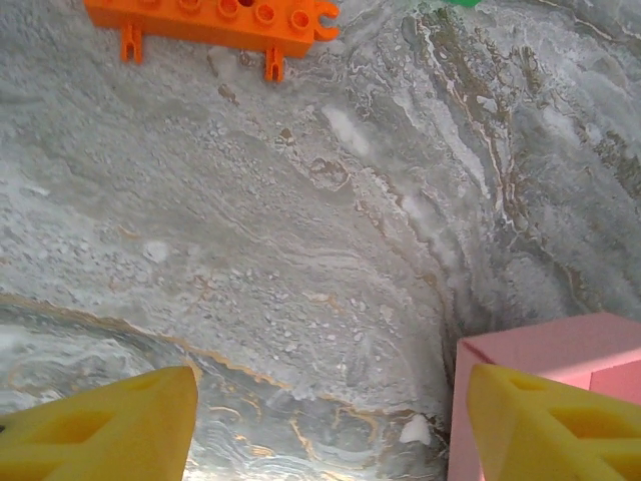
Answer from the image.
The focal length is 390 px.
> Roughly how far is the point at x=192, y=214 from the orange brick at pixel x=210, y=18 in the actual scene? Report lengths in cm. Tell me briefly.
approx 8.7 cm
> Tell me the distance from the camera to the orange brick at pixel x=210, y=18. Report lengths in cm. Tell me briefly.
It's 16.9 cm away.
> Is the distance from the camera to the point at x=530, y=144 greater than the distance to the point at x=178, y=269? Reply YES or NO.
YES.
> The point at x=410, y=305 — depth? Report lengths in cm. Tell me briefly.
Somewhere near 22.9 cm.
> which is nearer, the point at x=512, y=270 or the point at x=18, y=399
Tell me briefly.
The point at x=18, y=399, I think.
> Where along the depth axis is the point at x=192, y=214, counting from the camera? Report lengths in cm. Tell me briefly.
Depth: 18.8 cm.
